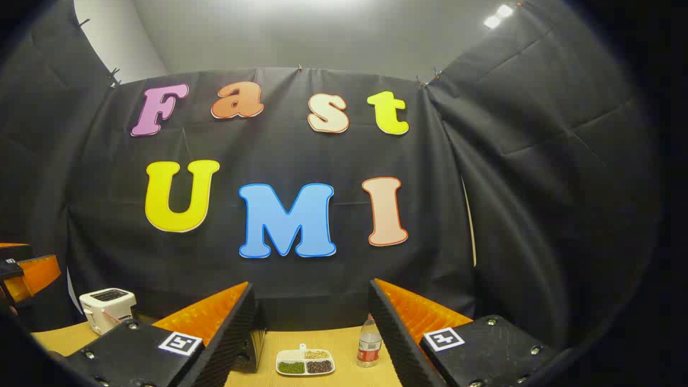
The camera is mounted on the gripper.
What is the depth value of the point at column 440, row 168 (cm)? 96.2
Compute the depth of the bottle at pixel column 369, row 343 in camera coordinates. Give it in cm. 44.5
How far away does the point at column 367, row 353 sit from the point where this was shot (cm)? 44.2
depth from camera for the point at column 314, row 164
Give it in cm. 83.9
